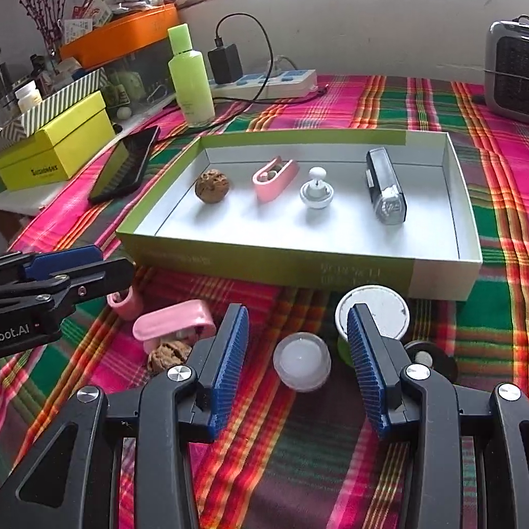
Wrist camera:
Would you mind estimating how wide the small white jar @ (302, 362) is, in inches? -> That'd be about 1.0 in.
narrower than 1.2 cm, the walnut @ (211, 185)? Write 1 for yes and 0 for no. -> 0
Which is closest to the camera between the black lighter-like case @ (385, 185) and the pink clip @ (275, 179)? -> The black lighter-like case, by the look of it.
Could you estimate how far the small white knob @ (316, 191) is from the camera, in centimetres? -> Maybe 23.1 cm.
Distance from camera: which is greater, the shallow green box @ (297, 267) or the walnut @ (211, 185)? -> Probably the walnut.
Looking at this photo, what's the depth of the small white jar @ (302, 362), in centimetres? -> About 13.9 cm from the camera.
